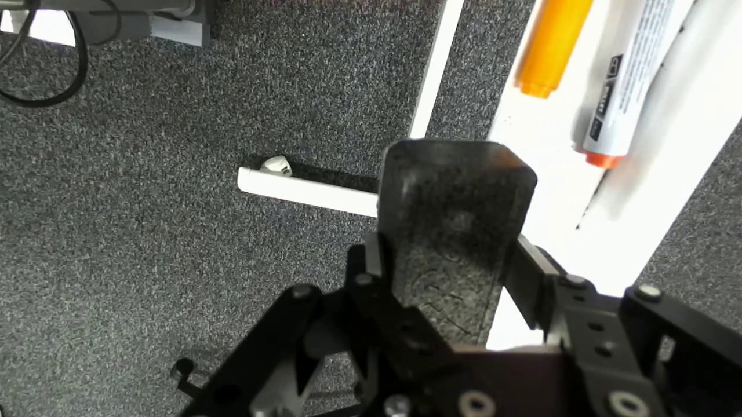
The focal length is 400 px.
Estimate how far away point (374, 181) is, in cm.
105.1
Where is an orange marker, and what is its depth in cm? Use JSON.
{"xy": [553, 50], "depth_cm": 16.3}
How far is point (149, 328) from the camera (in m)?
1.290
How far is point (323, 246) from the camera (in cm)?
114.3
